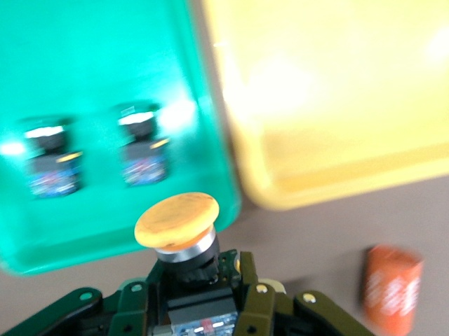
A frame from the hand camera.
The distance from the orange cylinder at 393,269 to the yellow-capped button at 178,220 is 10.1 inches.
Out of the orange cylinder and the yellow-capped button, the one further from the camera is the orange cylinder.
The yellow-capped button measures 1.6 inches across.
